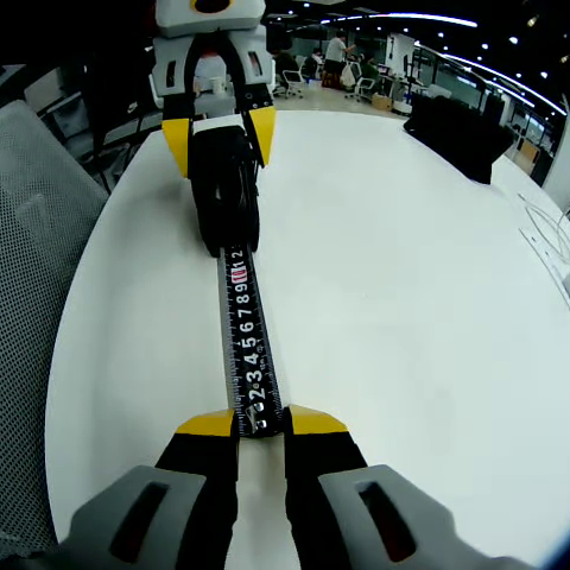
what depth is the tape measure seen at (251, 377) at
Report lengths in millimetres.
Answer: 129 millimetres
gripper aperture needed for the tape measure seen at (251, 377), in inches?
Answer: 1.0 inches
